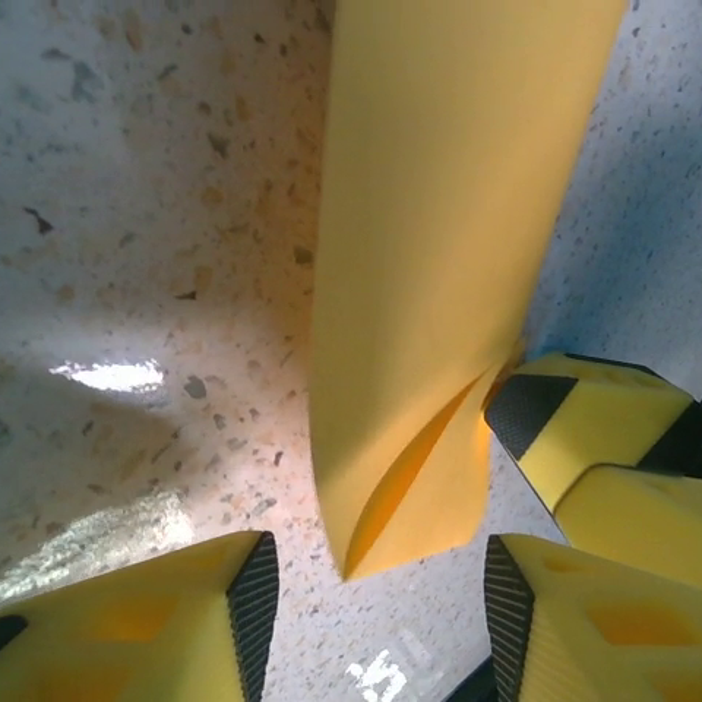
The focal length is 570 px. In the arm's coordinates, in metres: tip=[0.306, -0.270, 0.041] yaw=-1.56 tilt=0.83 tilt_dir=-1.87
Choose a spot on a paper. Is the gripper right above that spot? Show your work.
Paper: pixel (462, 98)
Going straight down, the gripper lands at: (269, 459)
Gap right in the image: about 0.045 m
Gap up in the image: about 0.058 m
Image right, in the arm's axes = (cos(yaw), sin(yaw)) = (cos(-1.56), sin(-1.56)) = (0.011, -1.000)
Image up, in the arm's axes = (-sin(yaw), cos(yaw)) = (1.000, 0.011)
Move = gap right * image right + gap up * image up = 0.045 * (0.011, -1.000) + 0.058 * (1.000, 0.011) = (0.058, -0.044) m
New position = tip + move = (0.306, -0.270) + (0.058, -0.044) = (0.364, -0.314) m
Distance to move = sqrt(0.058^2 + (-0.044)^2) = 0.073 m
Lined up (within 0.02 m)? 0.073 >= 0.02, so no
